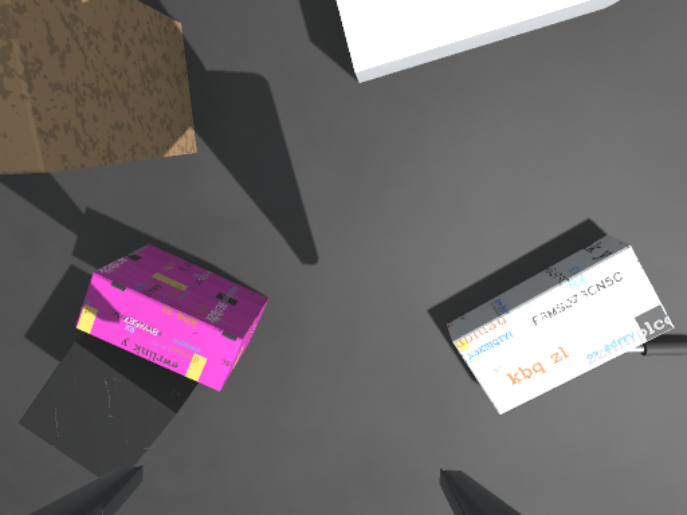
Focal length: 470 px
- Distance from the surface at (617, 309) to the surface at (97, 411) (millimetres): 238
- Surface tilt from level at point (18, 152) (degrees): 0
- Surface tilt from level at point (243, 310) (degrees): 90
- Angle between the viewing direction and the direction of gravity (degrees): 16
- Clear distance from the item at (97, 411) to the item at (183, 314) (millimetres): 5
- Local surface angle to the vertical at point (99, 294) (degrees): 90
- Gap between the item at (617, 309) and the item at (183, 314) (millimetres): 93
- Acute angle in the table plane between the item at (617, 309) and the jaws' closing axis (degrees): 35
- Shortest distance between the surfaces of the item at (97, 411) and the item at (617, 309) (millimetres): 126
